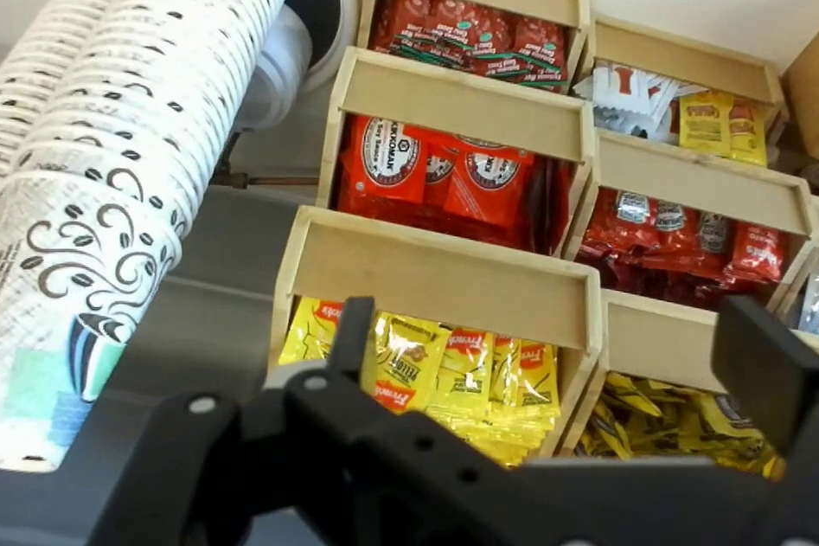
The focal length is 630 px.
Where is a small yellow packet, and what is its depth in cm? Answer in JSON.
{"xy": [703, 107], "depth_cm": 50.5}
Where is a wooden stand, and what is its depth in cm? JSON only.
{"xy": [434, 276], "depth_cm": 33.0}
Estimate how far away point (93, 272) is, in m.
0.28
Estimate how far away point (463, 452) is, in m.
0.09
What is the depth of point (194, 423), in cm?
10.3
